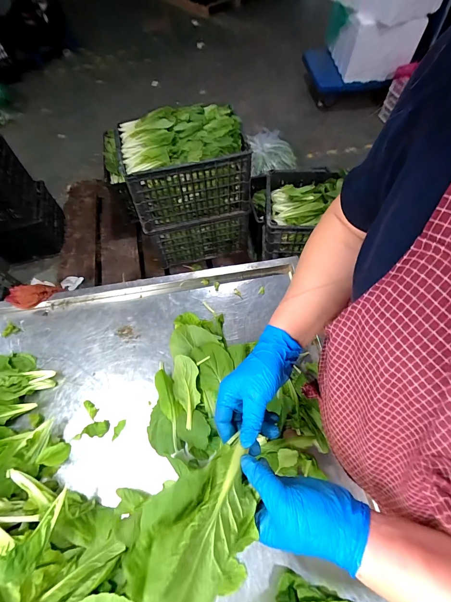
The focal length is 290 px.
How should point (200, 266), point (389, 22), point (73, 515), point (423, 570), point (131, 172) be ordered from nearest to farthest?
point (423, 570), point (73, 515), point (131, 172), point (200, 266), point (389, 22)

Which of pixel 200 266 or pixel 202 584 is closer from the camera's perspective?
pixel 202 584

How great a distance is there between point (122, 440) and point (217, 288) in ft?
1.114

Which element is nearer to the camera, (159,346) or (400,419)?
(400,419)

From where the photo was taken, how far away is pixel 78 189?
1788 mm

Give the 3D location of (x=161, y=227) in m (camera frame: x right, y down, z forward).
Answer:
(-0.270, -0.313, 1.219)

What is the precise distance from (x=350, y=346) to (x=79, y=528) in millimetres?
458

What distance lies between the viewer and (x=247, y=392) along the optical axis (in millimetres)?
345

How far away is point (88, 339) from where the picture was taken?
587 millimetres

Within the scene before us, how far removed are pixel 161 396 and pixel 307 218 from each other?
2.802 feet

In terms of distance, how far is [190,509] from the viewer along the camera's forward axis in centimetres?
27.4

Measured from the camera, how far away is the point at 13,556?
13.81 inches

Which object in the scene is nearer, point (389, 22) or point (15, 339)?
point (15, 339)

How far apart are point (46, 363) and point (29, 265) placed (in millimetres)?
1455

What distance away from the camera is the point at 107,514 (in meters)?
0.448

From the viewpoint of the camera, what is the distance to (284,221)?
1096 mm

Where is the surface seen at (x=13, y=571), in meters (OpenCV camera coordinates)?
(-0.252, 0.321, 0.341)

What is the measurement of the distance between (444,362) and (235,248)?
127.3cm

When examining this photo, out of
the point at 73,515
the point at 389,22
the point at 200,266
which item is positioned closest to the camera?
the point at 73,515

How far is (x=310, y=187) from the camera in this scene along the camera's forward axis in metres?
1.158

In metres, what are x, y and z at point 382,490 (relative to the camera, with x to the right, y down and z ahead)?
(0.172, 0.207, 0.315)

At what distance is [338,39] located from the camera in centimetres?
172.2

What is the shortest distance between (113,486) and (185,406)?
168mm
